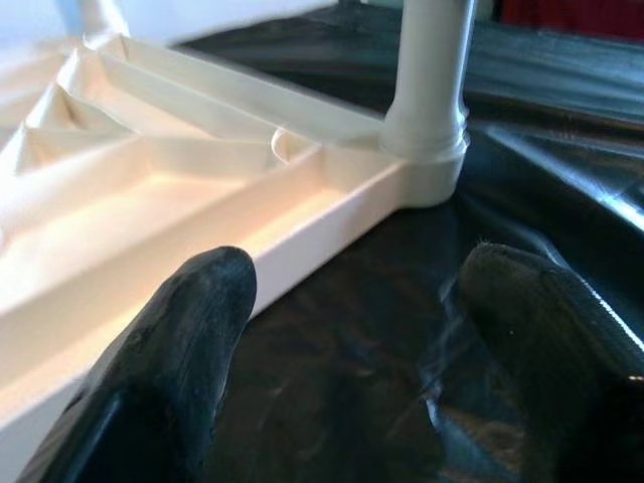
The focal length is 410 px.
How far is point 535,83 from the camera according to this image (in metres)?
0.43

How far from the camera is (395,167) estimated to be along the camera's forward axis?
220 millimetres

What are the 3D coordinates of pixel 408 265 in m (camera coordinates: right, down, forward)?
(0.042, 0.015, 0.214)

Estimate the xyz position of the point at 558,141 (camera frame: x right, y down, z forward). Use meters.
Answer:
(0.180, -0.074, 0.316)

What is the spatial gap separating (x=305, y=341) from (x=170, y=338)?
124 mm

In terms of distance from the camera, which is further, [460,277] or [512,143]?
[512,143]

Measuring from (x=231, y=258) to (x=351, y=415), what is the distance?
93mm

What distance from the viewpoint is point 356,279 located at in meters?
0.21

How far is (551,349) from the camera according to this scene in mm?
67

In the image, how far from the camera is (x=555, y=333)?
0.218 ft

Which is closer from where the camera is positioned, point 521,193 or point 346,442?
point 346,442

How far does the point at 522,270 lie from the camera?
78 millimetres

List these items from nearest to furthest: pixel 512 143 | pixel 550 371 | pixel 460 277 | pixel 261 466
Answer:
pixel 550 371 → pixel 460 277 → pixel 261 466 → pixel 512 143

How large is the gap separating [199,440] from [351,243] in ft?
0.56

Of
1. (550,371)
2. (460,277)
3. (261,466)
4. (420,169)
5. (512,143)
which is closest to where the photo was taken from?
(550,371)

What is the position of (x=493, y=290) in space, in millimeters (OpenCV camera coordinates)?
(35, 11, 87)

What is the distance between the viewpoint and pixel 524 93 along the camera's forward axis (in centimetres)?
40.9

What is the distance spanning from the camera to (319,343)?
7.05 inches

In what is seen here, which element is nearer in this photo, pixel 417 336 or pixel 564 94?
pixel 417 336

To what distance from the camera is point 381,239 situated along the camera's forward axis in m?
0.23

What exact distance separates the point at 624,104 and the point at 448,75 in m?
0.27

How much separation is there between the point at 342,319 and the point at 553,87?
375 mm

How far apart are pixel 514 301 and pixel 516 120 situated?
32.6cm
